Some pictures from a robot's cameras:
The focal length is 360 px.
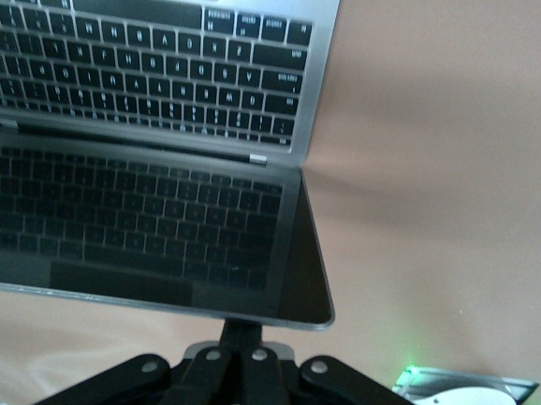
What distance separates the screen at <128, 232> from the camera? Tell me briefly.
19.7 cm.

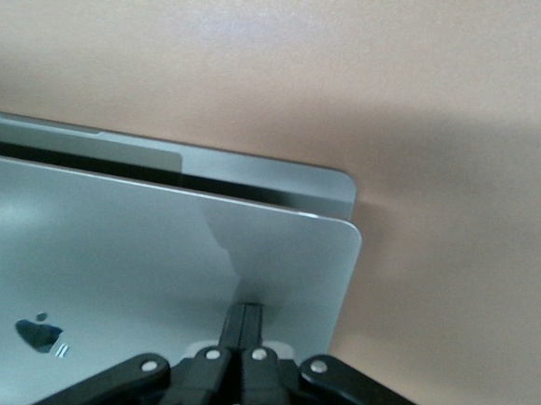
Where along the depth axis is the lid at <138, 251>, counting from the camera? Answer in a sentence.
It's about 16.3 cm away.

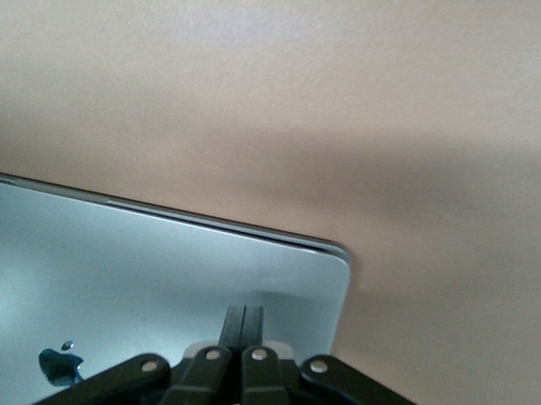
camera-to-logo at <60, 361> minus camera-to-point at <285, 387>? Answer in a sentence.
The logo at <60, 361> is farther by 12.1 cm.

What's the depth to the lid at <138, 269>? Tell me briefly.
19.1 cm from the camera.

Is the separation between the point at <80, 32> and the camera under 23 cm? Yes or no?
Yes.

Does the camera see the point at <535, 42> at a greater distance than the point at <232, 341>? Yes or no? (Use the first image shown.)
Yes.

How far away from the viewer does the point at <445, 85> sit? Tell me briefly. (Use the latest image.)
15.6 cm.

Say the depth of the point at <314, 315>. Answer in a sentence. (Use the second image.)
It's roughly 16.9 cm from the lens.

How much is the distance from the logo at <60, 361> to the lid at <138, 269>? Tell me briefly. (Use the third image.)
Around 8.7 cm.

